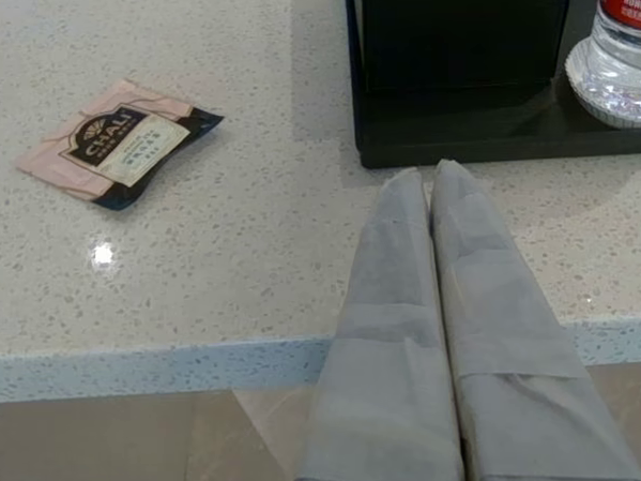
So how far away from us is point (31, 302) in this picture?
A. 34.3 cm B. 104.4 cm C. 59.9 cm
A
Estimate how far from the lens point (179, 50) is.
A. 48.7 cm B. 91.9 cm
A
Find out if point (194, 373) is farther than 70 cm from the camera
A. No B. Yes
A
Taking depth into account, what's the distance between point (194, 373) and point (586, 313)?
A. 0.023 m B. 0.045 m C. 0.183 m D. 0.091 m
C
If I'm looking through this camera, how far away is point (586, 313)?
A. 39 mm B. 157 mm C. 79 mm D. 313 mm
D
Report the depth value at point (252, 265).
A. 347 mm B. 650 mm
A
